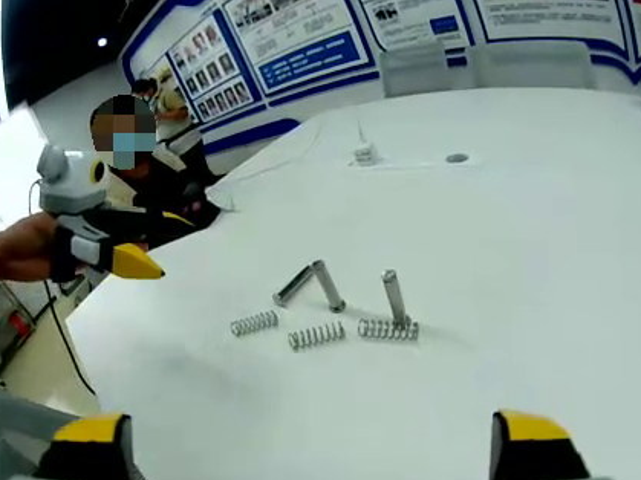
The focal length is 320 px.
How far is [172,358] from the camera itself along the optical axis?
0.331 meters

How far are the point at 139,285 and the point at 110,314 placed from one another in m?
0.082

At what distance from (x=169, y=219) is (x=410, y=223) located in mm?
288

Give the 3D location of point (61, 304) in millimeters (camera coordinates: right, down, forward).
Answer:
(-3112, 709, 2889)

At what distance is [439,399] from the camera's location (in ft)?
0.638

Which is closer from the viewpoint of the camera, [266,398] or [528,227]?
[266,398]

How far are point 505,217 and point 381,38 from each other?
6.941 ft

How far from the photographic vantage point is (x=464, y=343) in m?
0.225

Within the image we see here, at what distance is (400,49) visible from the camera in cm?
175.1

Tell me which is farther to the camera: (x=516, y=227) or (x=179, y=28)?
(x=179, y=28)

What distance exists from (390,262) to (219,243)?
12.81 inches

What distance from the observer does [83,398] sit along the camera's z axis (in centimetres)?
143.4

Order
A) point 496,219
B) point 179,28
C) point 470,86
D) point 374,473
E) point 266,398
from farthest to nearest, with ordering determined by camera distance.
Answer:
point 179,28, point 470,86, point 496,219, point 266,398, point 374,473

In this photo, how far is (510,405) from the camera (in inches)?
6.59

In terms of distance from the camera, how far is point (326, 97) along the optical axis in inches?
98.48

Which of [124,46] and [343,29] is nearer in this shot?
[343,29]

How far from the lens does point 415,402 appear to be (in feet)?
0.655

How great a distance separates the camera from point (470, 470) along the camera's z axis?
14.3cm

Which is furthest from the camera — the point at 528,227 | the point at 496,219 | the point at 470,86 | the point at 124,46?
the point at 124,46

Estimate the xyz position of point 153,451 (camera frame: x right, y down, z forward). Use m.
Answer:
(-0.158, 0.197, 0.224)

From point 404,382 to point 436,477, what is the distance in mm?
79

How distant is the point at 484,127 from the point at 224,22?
9.349ft

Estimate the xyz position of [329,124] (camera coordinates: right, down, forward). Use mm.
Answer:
(31, -378, 1003)
